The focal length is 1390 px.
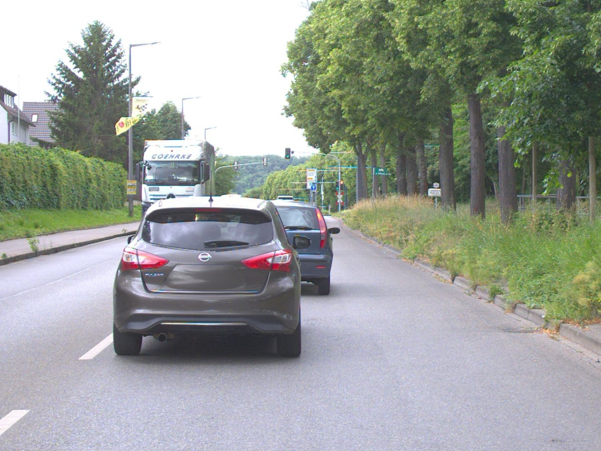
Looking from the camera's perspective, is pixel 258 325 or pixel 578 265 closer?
pixel 258 325

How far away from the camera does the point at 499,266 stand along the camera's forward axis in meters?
23.4

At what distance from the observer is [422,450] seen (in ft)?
28.4

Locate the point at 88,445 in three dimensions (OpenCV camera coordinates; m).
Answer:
(-1.33, 1.36, 8.68)

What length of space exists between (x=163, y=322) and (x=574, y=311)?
5.87 m

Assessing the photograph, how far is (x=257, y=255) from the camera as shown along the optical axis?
12532 millimetres

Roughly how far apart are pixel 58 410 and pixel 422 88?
38.2 meters

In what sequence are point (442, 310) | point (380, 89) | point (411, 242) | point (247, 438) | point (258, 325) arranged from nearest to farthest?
point (247, 438) → point (258, 325) → point (442, 310) → point (411, 242) → point (380, 89)

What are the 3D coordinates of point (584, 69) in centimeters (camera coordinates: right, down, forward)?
(466, -254, 2275)

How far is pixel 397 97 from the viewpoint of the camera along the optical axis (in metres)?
49.7

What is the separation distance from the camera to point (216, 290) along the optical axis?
40.8ft

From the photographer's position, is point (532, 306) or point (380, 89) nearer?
point (532, 306)

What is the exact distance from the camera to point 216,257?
1243 cm

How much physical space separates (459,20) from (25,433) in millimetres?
21683

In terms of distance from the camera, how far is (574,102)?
75.5ft

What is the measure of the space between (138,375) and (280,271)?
1.51 meters

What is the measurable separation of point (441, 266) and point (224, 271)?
1865 cm

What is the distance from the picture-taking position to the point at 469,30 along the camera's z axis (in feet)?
96.8

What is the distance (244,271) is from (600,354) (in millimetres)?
4102

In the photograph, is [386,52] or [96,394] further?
[386,52]

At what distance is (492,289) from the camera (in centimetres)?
2240

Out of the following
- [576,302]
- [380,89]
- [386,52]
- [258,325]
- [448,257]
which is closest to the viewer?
[258,325]

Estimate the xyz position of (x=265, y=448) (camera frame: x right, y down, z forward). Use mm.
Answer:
(-217, 1380, 8659)
